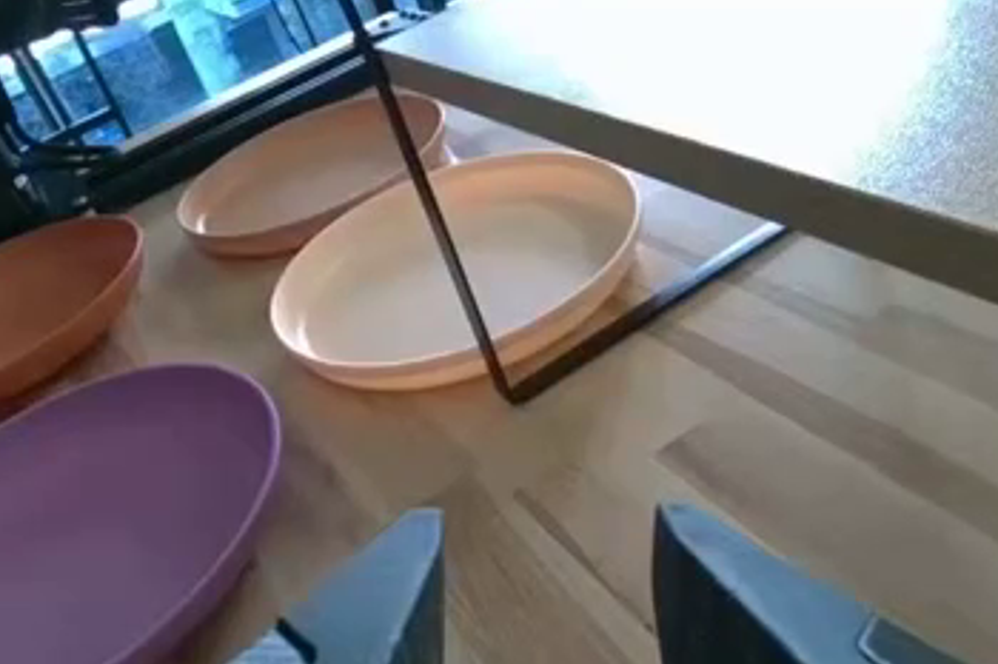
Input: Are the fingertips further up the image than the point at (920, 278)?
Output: no
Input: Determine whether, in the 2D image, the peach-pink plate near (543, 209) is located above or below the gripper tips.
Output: above
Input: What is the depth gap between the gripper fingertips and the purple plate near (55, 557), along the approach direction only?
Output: 23.7 centimetres
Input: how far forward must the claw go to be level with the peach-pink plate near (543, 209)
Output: 40.7 centimetres
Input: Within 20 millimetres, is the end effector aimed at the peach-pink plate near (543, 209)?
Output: no
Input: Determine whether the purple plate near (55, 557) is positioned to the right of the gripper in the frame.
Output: no
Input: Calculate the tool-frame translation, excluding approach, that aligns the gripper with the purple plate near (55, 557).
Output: left 18.0 centimetres, then down 14.6 centimetres
